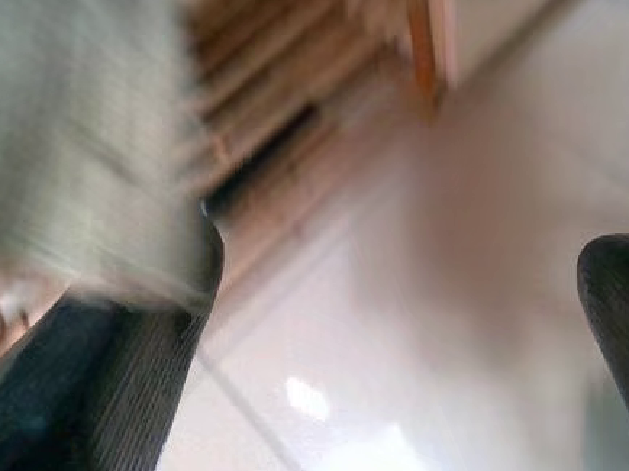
From the lens, the surface at [607, 354] is about 9.1 cm away.
Taking depth into account, the surface at [92, 384] and the surface at [519, 151] are 83.3 cm apart.
Measured from the camera, the surface at [444, 47] is 77.1 cm away.
The surface at [92, 384] has a depth from the camera of 6.4 cm.
